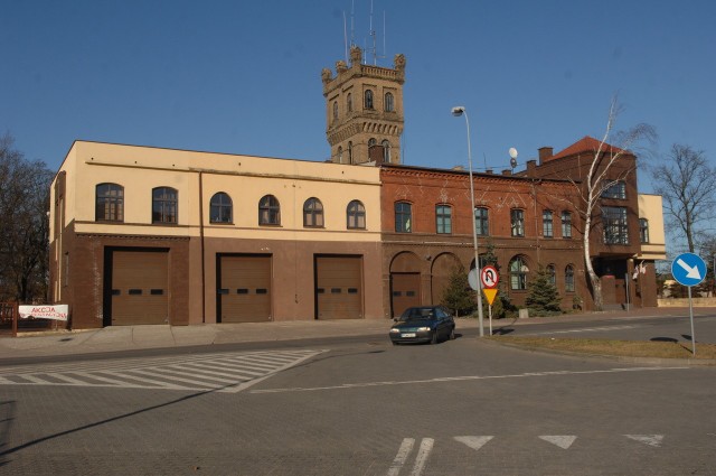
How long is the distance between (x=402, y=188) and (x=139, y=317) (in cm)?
1876

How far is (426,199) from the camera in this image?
1794 inches

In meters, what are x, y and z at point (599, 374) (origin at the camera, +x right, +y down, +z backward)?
(5.27, 2.98, -14.71)

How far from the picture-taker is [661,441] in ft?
26.6

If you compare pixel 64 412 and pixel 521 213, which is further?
pixel 521 213

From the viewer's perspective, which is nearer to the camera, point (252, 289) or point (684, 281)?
point (684, 281)

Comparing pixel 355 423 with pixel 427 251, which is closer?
pixel 355 423

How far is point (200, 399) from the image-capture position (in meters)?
12.6

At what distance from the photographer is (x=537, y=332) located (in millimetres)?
30078

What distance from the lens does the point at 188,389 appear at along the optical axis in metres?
14.0

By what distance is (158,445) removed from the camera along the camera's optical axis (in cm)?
861

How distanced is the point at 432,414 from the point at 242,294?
96.2ft

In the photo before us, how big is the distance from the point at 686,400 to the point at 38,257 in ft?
189

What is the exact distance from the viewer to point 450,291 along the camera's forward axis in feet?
143

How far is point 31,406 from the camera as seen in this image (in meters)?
11.9

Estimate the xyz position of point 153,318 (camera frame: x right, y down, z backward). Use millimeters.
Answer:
(-10922, 4309, -36000)

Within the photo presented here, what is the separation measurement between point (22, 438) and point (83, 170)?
28.2 m

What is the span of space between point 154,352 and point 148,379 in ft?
30.6

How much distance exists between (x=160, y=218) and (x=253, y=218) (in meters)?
5.34

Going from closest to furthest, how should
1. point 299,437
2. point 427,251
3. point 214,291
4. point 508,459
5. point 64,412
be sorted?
1. point 508,459
2. point 299,437
3. point 64,412
4. point 214,291
5. point 427,251

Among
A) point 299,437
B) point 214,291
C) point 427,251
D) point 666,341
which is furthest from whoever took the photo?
point 427,251

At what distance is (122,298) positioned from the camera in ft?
116

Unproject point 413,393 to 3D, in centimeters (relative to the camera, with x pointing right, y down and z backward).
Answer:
(104, 293, -1268)
